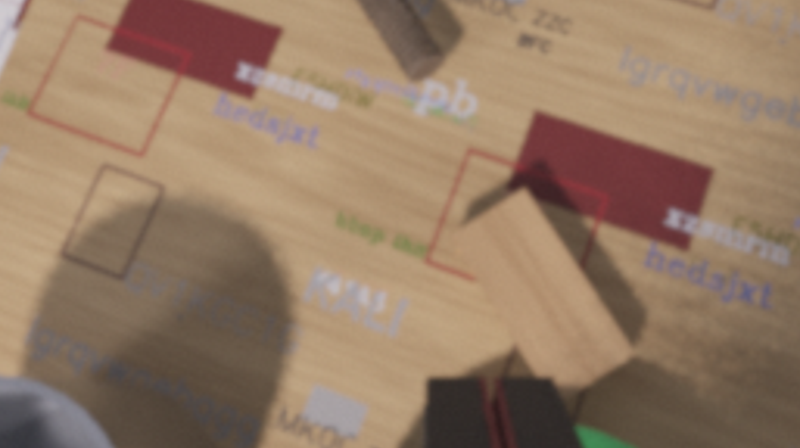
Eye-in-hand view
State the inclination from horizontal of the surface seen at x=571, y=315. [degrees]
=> 0
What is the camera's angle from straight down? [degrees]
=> 14
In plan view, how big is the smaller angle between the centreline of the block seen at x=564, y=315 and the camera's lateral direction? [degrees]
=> 59
